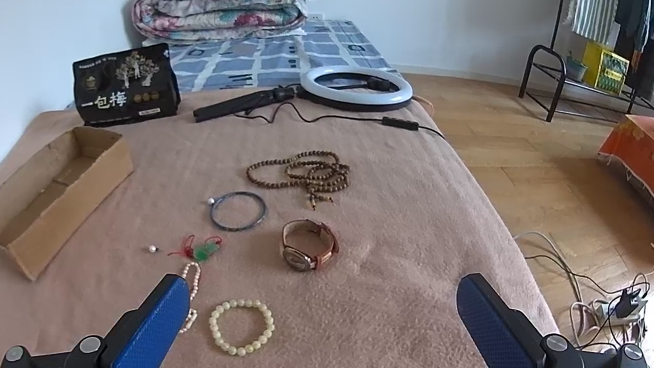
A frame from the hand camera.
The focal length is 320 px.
Output the position of the watch relative to the camera: x, y, z in millimeters, axes x right, y down, z forward.
(-29, 73, 316)

